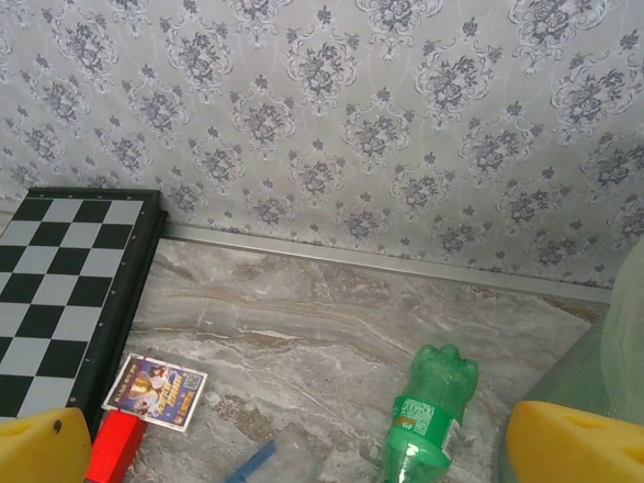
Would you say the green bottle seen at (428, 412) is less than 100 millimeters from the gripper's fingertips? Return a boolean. False
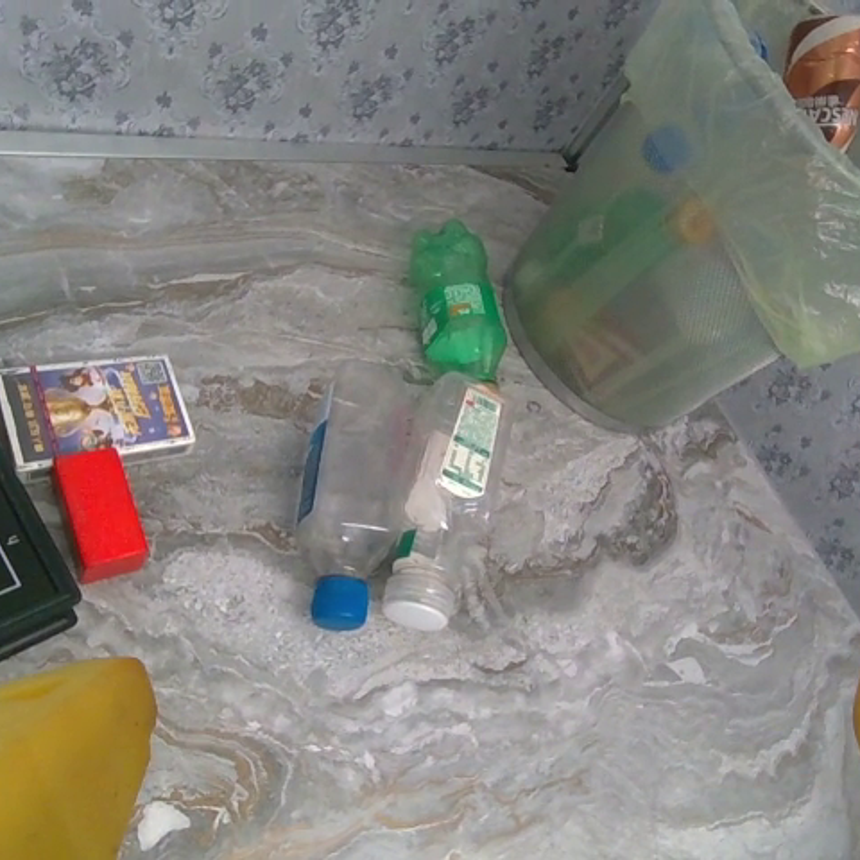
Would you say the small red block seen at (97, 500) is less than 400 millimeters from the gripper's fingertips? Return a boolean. True
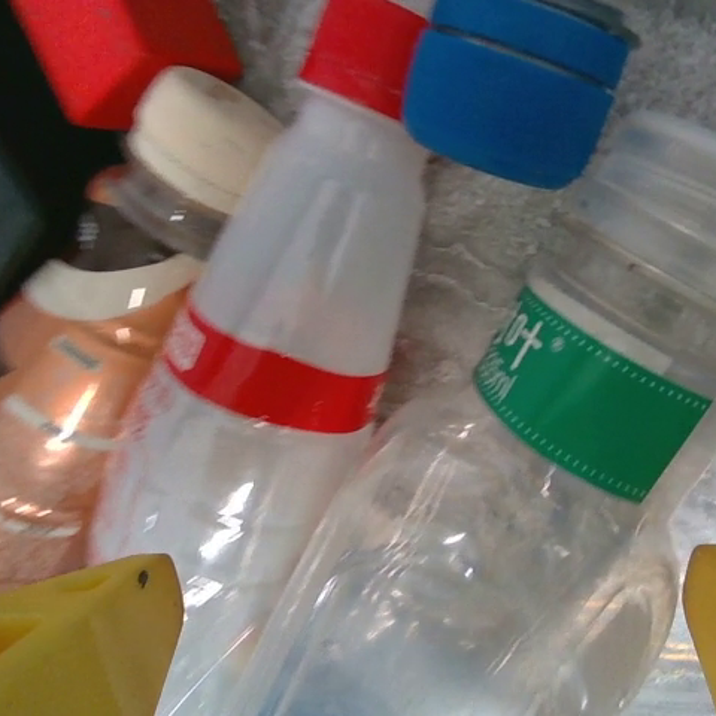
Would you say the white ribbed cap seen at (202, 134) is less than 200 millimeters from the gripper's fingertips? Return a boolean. True
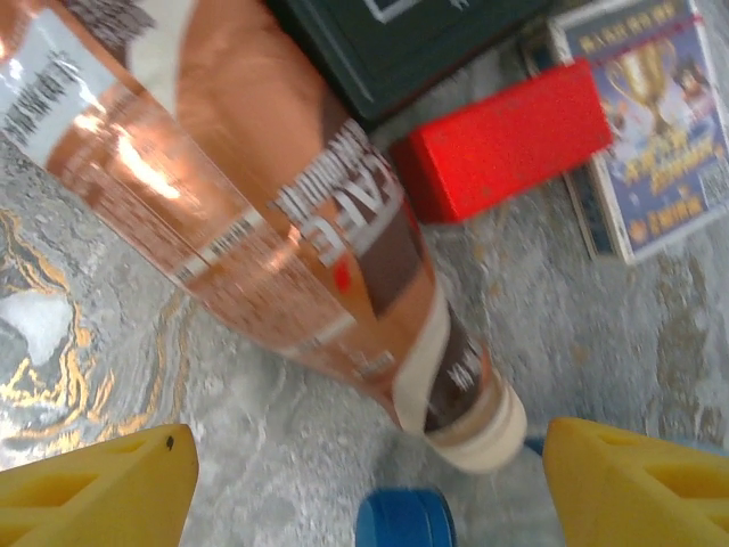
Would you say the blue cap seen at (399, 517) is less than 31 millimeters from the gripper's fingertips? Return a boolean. False
